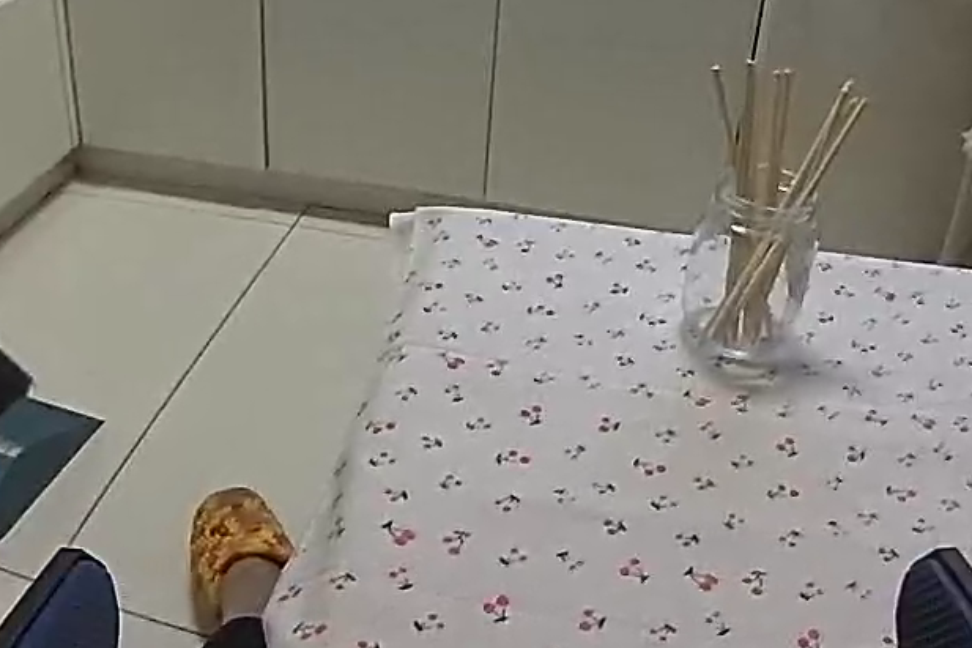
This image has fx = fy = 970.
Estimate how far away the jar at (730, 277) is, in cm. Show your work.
Actual span ≈ 8.4 cm
Edges: (685, 271), (807, 288)
Apparent span = √((807 - 685)² + (288 - 271)²) = 123 px
Distance = focal length × actual span / apparent span = 970 × 8.4 / 123 = 66.2 cm
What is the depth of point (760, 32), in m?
1.32
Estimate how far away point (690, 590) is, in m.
0.48
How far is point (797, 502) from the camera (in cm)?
54.5
